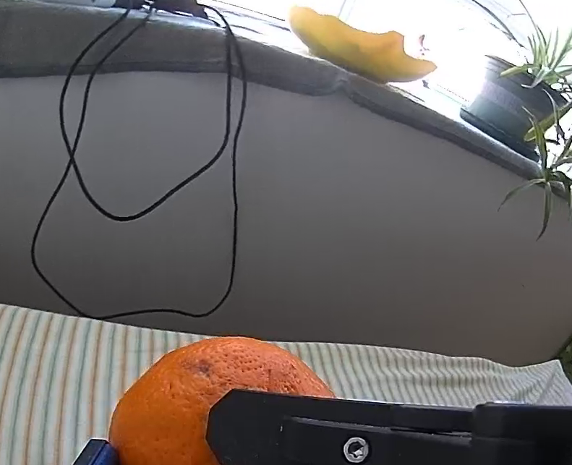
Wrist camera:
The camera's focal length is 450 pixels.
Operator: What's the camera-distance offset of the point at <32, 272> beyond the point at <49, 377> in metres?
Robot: about 0.221 m
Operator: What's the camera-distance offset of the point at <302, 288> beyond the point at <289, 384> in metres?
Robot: about 0.458 m
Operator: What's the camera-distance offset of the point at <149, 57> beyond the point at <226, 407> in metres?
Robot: about 0.288 m
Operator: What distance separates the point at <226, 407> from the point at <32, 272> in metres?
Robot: about 0.459 m
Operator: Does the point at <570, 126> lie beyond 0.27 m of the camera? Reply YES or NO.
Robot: YES
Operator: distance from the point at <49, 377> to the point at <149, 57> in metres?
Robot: about 0.290 m
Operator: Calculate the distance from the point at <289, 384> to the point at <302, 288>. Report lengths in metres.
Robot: about 0.459 m
